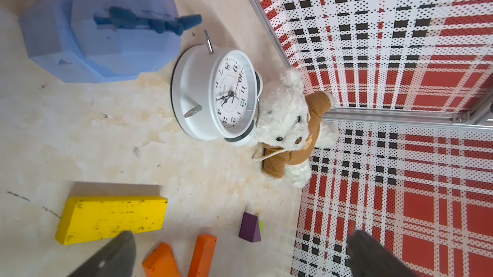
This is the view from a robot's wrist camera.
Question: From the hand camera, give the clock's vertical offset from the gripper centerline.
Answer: 0.4 inches up

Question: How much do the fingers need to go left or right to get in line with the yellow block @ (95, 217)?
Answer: 4.5 inches left

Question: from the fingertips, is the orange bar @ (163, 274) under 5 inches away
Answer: no

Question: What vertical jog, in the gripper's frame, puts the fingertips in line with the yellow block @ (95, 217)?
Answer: 2.2 inches down

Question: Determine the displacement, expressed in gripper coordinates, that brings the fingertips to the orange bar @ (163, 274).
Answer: 3.3 inches left, 6.3 inches down, 3.1 inches forward

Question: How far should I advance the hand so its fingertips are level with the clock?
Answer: 7.0 inches

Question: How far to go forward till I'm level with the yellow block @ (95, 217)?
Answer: 2.3 inches

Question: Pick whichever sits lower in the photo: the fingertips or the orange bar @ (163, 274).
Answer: the orange bar @ (163, 274)

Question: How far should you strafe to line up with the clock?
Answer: 1.0 inches left

